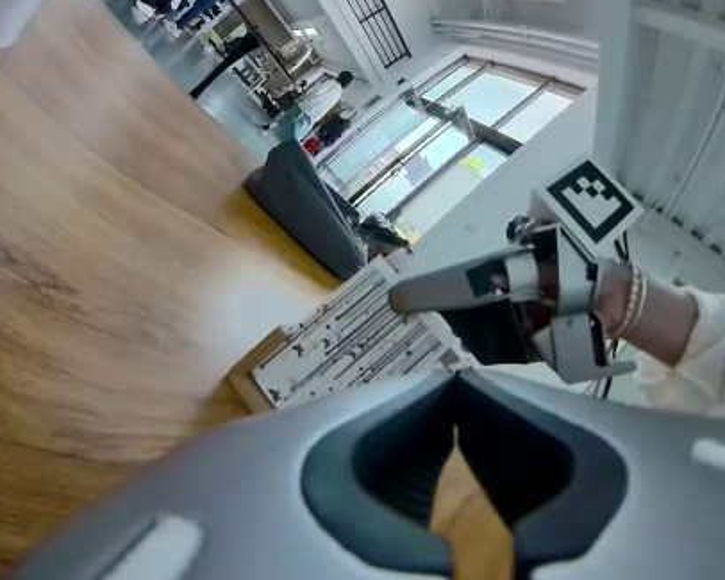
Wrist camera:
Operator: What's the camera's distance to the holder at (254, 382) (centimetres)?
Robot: 22.2
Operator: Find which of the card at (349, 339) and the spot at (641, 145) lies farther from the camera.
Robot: spot at (641, 145)
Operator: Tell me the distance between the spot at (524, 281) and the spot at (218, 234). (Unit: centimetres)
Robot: 35.1
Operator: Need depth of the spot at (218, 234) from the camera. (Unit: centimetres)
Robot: 34.3
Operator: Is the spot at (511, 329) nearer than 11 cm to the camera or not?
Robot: No.
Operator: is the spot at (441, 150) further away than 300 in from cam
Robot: No.
